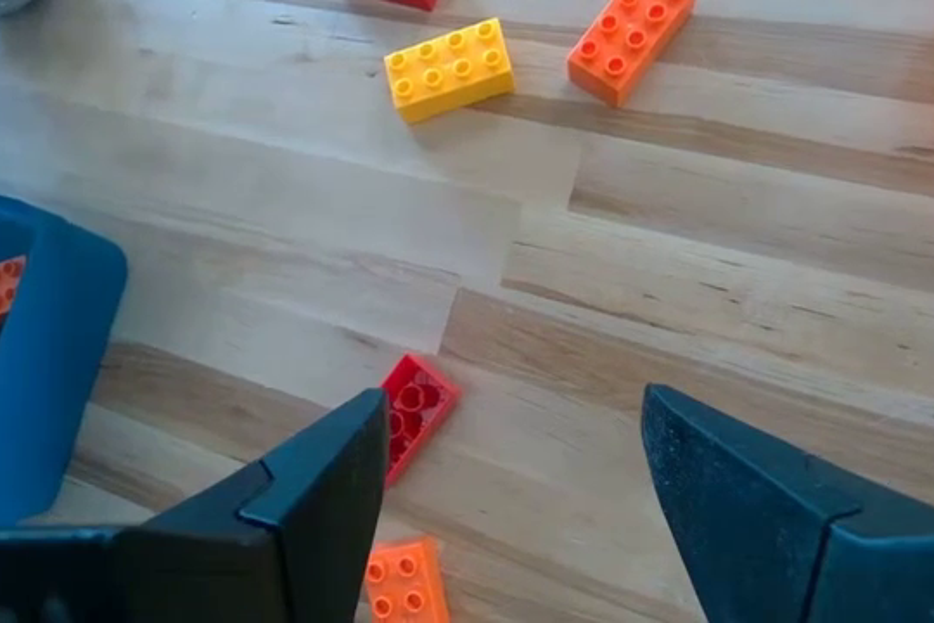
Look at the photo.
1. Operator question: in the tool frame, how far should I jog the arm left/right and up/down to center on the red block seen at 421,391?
0.035 m left, 0.077 m down
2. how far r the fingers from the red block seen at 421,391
~0.171 m
